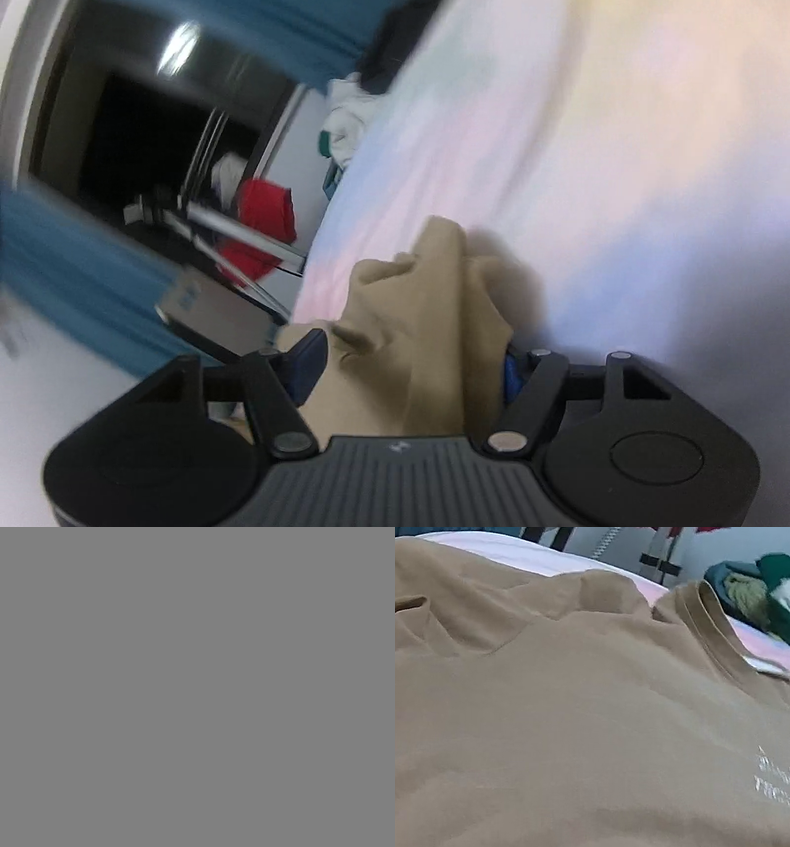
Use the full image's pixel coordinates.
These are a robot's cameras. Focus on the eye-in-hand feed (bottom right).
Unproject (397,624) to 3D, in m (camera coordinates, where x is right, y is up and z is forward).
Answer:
(-0.133, 0.049, 0.293)

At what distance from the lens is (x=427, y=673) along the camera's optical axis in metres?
0.265

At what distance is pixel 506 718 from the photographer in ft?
0.809

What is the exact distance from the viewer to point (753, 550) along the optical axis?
1.557m

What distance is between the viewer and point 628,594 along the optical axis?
40.6 centimetres

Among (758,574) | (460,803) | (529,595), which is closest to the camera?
(460,803)

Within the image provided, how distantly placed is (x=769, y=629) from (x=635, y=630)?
0.970 m

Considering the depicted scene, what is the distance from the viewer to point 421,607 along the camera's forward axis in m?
0.303

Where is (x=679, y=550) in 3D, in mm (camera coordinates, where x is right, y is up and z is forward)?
(193, 339, 1070)

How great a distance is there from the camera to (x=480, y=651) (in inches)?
11.92

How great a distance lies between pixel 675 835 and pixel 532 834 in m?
0.062

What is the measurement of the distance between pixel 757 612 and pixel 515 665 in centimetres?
112.1

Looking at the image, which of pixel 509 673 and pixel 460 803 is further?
pixel 509 673

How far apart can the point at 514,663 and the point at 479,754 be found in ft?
0.303

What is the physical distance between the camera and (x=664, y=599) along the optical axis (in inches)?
17.52

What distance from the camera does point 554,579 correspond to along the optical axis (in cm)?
38.9

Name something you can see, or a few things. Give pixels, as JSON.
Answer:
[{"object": "tan t-shirt", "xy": [582, 771]}]

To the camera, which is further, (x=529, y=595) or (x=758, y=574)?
(x=758, y=574)
